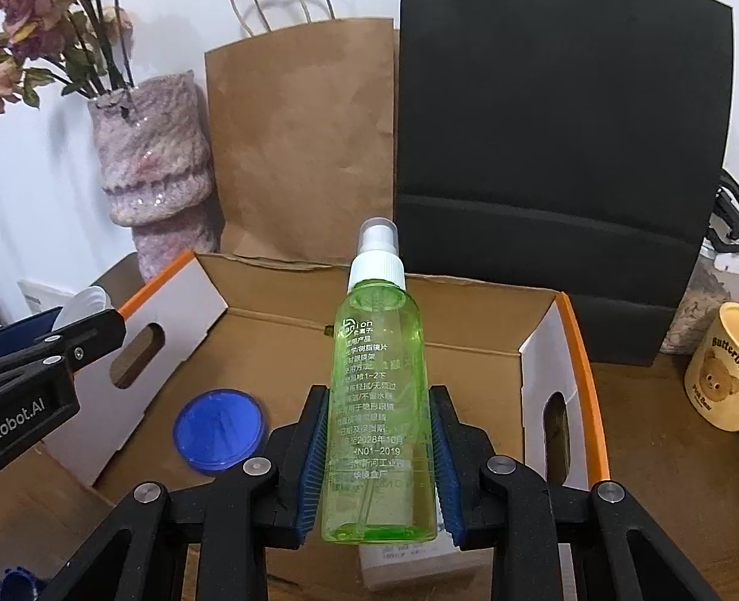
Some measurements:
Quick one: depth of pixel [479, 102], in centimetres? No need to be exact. ~21cm
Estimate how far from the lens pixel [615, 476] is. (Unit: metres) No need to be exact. ~0.19m
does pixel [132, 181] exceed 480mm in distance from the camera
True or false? false
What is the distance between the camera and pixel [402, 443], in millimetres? ~90mm
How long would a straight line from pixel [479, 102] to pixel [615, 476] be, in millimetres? ~268mm
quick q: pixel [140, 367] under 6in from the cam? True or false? false
